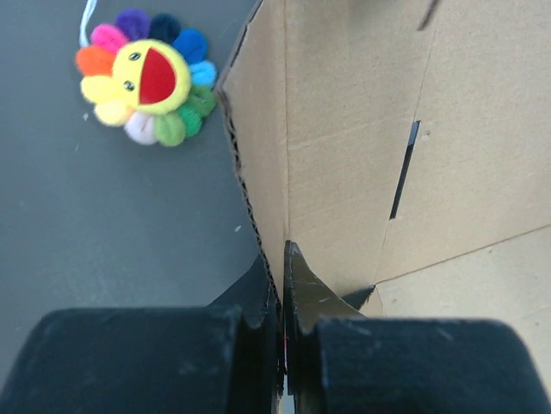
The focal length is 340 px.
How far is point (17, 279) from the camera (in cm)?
17.9
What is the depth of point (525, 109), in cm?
16.1
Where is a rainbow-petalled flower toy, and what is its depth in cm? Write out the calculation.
Location: (148, 82)
Opposite edges: (120, 126), (178, 22)
Size in the image = √((178 - 120)² + (126 - 22)²) = 119 px
Actual size ≈ 6.6 cm
Distance from the camera = focal length × actual size / size in the image = 340 × 6.6 / 119 = 18.9 cm
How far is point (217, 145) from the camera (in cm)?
20.3
